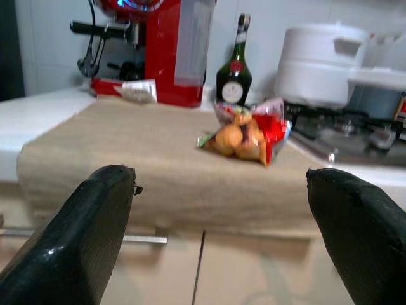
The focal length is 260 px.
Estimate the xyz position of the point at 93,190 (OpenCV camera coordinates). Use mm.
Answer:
(-30, 11, 70)

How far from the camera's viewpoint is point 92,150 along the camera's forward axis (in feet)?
0.840

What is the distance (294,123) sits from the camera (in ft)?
1.591

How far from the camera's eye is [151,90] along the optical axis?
1.782 ft

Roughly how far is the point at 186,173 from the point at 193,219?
0.183ft

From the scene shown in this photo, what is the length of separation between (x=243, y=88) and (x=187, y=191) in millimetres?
486

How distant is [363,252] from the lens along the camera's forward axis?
2.70 inches

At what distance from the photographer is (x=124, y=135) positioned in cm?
31.2

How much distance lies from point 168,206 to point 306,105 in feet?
1.542

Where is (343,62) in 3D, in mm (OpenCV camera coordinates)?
(303, -188, 552)

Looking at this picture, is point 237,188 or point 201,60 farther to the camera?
point 201,60

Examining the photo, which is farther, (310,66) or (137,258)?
(310,66)

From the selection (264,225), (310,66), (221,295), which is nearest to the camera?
(264,225)

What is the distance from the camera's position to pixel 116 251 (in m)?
0.084

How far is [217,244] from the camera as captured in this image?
31.4 centimetres

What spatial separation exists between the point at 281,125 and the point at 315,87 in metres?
0.356

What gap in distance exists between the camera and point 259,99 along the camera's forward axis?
767mm

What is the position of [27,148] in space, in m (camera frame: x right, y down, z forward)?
(-0.165, -0.001, 0.242)

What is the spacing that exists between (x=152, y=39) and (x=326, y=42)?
36.6 cm

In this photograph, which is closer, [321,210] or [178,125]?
[321,210]

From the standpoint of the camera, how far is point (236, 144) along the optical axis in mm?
271

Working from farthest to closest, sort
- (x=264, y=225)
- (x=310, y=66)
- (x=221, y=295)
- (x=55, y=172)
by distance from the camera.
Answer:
(x=310, y=66)
(x=221, y=295)
(x=264, y=225)
(x=55, y=172)

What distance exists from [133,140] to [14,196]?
13.3 centimetres
